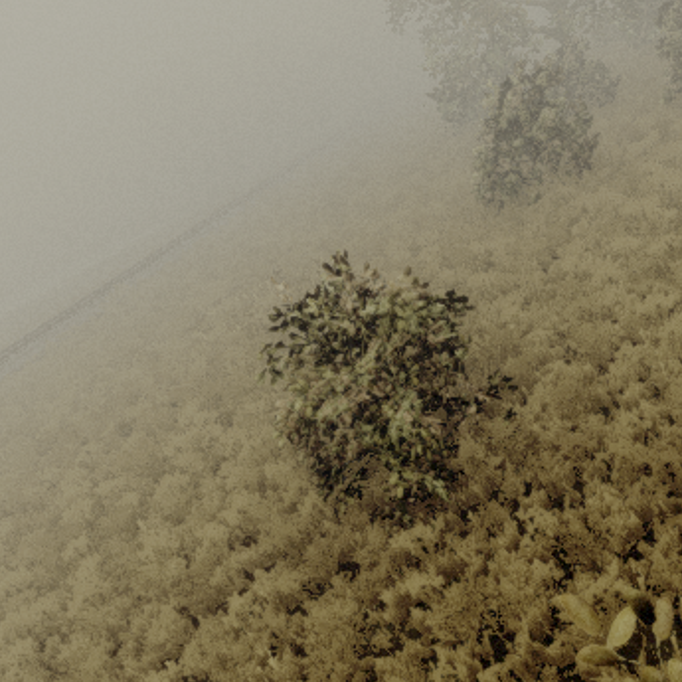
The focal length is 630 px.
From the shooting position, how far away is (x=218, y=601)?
26.9 feet

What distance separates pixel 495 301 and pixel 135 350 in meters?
12.9

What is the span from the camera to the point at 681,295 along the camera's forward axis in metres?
8.67

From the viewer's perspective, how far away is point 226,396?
43.3 ft

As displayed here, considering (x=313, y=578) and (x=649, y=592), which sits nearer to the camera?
(x=649, y=592)

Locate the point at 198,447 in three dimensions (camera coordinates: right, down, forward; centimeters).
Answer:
(-261, 205, 1240)

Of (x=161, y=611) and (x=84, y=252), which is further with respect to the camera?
(x=84, y=252)

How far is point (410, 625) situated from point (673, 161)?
12.5 meters

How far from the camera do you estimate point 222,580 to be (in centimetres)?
810

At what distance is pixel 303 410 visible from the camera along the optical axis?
7327 mm

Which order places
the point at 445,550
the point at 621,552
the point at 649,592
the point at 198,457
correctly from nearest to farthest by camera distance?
the point at 649,592 → the point at 621,552 → the point at 445,550 → the point at 198,457

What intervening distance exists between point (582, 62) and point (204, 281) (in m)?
16.6

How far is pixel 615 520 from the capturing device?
18.7 ft

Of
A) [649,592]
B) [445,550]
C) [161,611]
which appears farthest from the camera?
[161,611]

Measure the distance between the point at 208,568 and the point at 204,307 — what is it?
49.1 feet

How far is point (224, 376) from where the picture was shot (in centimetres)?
1555

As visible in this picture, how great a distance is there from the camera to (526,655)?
5.05m

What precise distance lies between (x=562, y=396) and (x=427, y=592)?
300cm

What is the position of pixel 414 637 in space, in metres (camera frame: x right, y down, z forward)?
(0.75, 2.99, 6.18)

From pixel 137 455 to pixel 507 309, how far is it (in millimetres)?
7302

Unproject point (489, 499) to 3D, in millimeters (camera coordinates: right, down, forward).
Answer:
(1818, 1928, 7410)

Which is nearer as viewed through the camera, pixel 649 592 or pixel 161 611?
pixel 649 592
